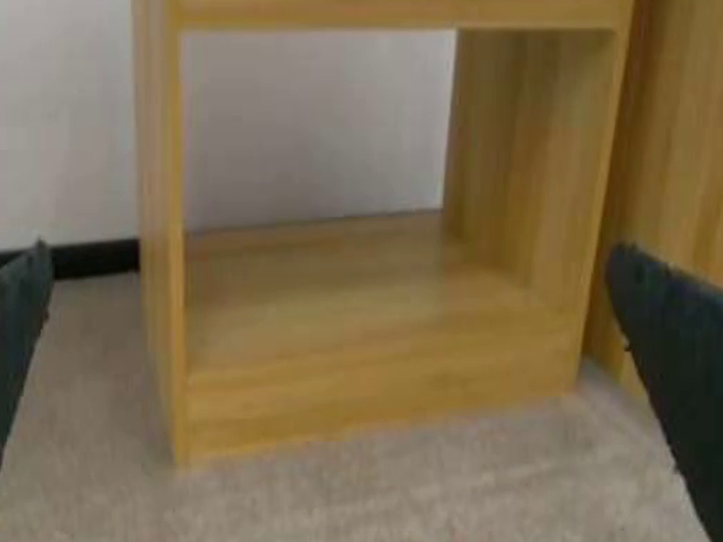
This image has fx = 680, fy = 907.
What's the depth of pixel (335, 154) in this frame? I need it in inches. 52
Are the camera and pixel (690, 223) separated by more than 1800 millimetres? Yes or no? No.
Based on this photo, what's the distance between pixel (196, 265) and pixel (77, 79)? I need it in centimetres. 33
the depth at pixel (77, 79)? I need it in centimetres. 110
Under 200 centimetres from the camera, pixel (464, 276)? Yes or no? Yes.
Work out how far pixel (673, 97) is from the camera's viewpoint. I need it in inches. 37
